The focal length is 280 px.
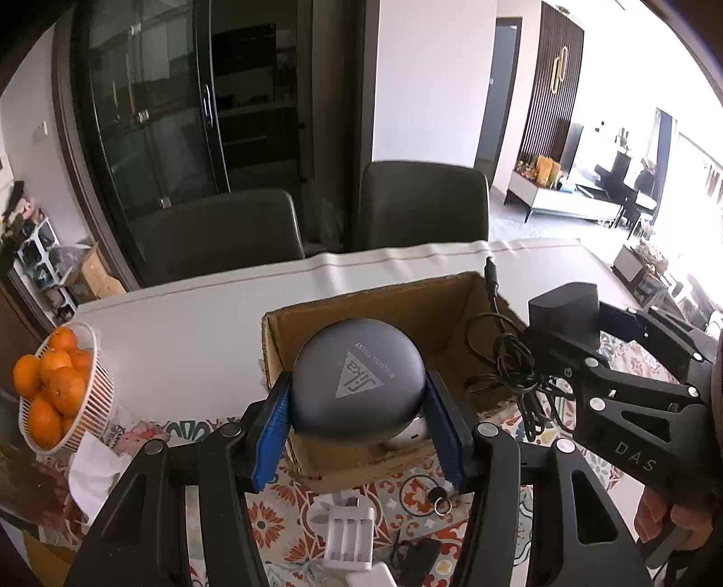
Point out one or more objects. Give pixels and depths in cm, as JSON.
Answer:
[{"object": "round grey case", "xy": [357, 389], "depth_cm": 9.9}, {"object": "table", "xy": [190, 325], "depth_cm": 41.5}]

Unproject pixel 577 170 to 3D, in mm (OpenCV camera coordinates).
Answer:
(2546, -1585, 2179)

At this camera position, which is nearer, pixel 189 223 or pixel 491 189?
pixel 189 223

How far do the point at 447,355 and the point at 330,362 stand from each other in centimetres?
31.4

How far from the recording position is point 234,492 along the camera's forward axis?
0.051 m

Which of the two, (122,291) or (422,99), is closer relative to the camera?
(422,99)

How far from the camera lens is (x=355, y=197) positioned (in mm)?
1438

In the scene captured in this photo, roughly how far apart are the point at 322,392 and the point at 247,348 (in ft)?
1.094

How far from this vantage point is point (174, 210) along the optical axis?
1.556 feet

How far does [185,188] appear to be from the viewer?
1.132 meters

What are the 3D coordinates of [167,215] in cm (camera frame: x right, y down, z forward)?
(-41.0, -19.7, 47.0)

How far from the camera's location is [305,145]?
4.225ft

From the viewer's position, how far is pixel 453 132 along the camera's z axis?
1.160m

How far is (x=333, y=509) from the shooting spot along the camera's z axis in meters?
0.239

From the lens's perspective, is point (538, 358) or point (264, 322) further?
point (264, 322)

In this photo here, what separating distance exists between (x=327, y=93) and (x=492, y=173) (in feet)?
7.294

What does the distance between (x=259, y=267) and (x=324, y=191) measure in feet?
3.788

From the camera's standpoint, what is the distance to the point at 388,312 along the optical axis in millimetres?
288
